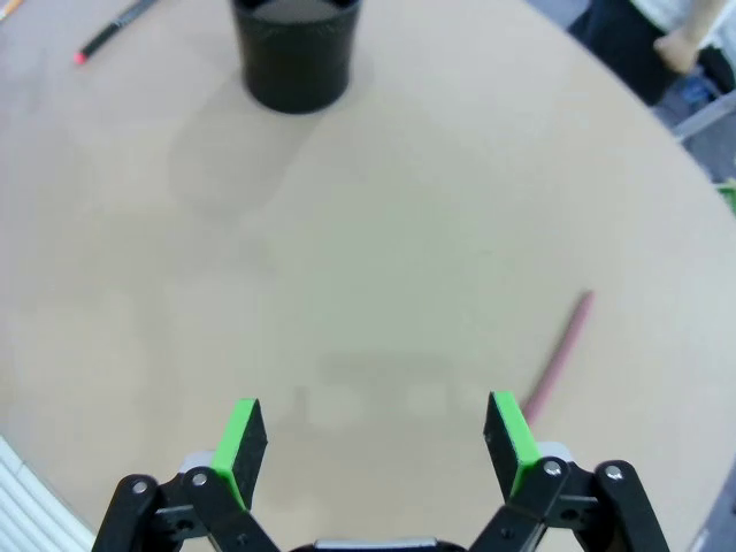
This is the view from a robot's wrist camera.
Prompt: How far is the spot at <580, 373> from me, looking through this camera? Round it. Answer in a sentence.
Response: As far as I can tell, the spot at <580, 373> is 11 in from the camera.

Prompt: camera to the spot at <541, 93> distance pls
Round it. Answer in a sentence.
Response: The z-distance from the camera to the spot at <541, 93> is 12 in.

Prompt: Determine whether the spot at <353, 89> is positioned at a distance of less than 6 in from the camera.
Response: No

